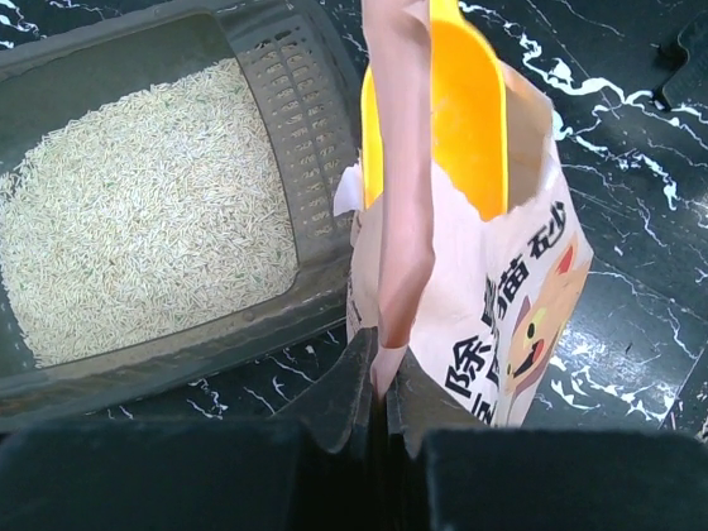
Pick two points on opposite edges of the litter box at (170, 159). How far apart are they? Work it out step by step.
True size ≈ 26.1 cm
Endpoints: (170, 3), (170, 386)
Size in pixels = 386 - 3 = 383 px
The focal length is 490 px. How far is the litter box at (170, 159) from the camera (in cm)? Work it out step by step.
Depth = focal length · true size / size in pixels = 490 · 26.1 / 383 = 33.4 cm
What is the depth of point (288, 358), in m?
0.396
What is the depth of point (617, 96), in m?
0.397
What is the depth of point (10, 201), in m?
0.417
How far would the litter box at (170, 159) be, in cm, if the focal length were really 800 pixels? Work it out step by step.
Depth = focal length · true size / size in pixels = 800 · 26.1 / 383 = 54.5 cm
